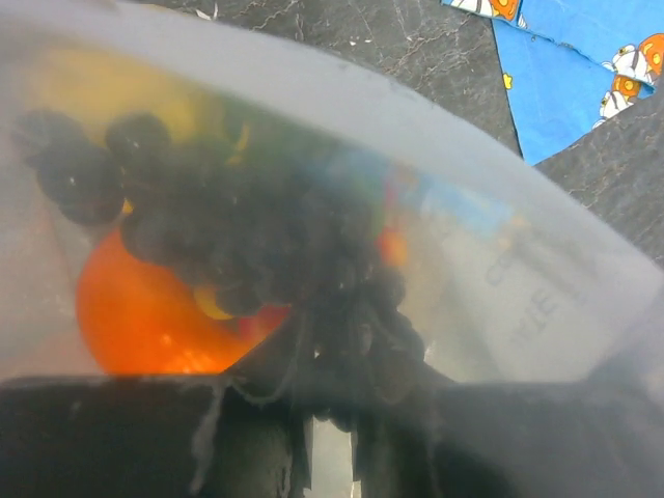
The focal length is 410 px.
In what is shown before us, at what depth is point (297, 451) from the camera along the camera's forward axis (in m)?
0.07

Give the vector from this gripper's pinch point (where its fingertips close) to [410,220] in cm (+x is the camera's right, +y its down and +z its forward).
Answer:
(5.1, -3.8, 12.7)

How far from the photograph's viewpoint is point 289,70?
0.745 ft

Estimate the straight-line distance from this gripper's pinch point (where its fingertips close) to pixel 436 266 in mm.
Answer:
160

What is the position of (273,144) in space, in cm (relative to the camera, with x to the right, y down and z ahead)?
(-3.7, -5.9, 23.0)

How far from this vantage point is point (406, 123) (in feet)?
0.86

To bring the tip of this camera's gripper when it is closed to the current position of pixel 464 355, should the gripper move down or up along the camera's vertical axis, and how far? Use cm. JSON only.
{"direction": "down", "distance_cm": 6.5}

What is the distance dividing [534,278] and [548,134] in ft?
0.38

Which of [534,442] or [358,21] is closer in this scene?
[534,442]

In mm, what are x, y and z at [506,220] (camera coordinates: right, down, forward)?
(128, -21, 308)

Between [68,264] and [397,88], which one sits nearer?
[68,264]

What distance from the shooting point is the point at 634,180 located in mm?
382

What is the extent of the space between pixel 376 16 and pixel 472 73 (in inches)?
3.22

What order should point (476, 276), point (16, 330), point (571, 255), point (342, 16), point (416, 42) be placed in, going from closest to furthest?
point (16, 330) → point (342, 16) → point (416, 42) → point (476, 276) → point (571, 255)

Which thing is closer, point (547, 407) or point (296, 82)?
point (547, 407)

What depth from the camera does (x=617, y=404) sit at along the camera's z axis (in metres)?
0.03

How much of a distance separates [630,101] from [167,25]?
0.37m

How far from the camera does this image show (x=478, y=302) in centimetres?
31.1

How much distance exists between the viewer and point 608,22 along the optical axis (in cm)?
31.5

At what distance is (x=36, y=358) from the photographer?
20.5 cm

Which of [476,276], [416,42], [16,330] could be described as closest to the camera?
[16,330]

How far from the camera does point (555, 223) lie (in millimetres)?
336

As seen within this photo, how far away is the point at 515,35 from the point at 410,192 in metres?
0.14

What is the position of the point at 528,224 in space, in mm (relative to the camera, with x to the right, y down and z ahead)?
(151, -19, 319)

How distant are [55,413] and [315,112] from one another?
8.87 inches

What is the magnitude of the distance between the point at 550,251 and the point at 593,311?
82 millimetres

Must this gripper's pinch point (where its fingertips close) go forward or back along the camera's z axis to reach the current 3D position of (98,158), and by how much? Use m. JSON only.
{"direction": "forward", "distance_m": 0.052}
